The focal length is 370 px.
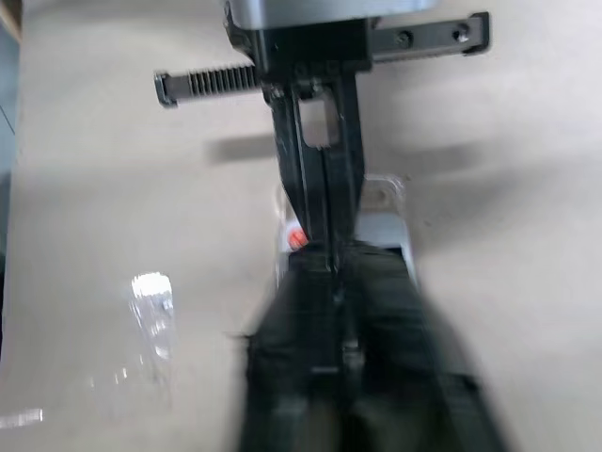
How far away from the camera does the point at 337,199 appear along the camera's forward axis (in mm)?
128

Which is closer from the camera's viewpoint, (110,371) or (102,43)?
(110,371)

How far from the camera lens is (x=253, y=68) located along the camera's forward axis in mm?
135

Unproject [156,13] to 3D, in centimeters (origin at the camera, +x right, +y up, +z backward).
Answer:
(-7.7, 11.6, -20.3)

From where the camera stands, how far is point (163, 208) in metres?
0.17

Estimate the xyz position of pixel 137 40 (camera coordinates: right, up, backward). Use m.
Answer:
(-0.085, 0.098, -0.197)

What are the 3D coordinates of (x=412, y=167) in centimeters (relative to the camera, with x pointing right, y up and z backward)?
(5.5, 2.8, -17.7)

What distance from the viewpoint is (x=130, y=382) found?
0.488ft

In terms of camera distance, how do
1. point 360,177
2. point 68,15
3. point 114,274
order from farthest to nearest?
point 68,15 → point 114,274 → point 360,177

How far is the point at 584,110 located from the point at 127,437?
0.26 m

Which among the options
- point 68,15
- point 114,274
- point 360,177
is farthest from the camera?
point 68,15

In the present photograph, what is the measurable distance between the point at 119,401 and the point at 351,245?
0.12m

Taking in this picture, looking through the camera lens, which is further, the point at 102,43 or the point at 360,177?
the point at 102,43

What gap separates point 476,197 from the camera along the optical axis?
171 mm

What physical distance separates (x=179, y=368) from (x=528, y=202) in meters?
0.17

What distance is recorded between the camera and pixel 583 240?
0.535 ft

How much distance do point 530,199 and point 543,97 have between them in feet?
0.19

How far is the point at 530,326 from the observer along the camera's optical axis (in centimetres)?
15.4

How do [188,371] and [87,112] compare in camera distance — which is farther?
[87,112]

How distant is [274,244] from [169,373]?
2.68 inches

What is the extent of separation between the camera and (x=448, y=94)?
0.19 metres

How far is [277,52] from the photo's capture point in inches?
4.38

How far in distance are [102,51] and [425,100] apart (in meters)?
0.17
